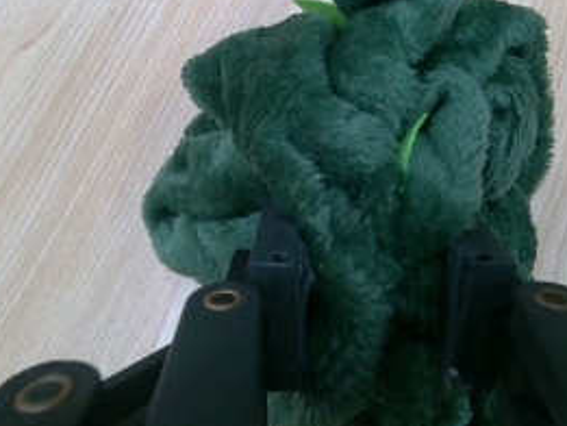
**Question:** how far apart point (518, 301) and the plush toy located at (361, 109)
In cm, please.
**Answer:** My estimate is 3.9 cm.

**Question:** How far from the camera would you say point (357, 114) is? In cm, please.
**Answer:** It's roughly 7.9 cm from the lens.

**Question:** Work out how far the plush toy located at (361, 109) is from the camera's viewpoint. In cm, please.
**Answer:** About 7.9 cm.

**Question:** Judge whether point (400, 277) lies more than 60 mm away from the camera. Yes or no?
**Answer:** Yes

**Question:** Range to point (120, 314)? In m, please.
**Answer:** 0.171 m, roughly.

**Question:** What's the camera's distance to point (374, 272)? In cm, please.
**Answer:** It's roughly 8.2 cm from the lens.

